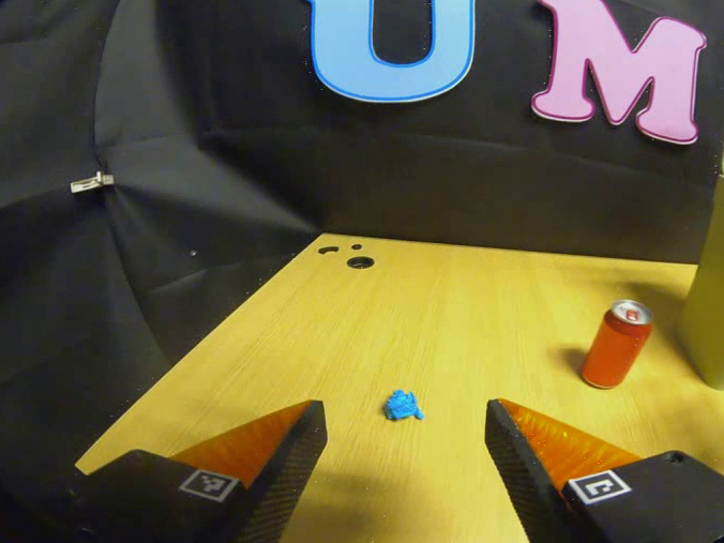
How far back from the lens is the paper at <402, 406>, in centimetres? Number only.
31.9
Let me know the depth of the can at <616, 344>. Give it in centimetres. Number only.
28.8
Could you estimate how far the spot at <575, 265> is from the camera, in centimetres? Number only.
62.3
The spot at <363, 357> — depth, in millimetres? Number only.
414
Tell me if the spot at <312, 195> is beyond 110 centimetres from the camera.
no
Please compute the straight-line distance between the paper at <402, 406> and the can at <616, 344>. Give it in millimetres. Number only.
242
